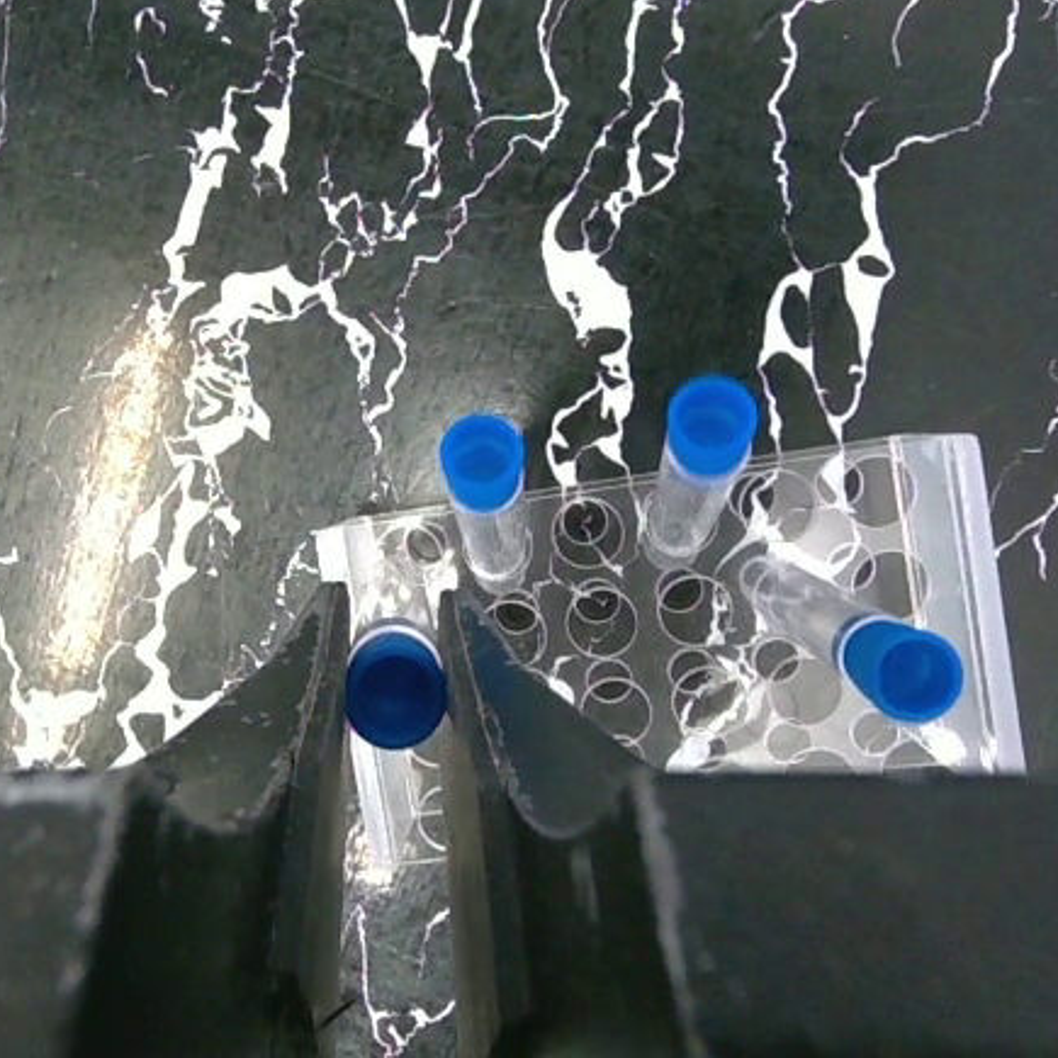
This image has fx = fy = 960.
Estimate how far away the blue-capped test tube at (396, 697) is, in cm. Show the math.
Physical size ≈ 1.5 cm
Endpoints: (396, 628), (396, 750)
Size in the image = 750 - 628 = 122 px
Distance from the camera = focal length × physical size / size in the image = 960 × 1.5 / 122 = 11.8 cm
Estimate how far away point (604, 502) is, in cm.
22.6
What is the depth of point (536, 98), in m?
0.227
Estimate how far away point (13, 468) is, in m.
0.254
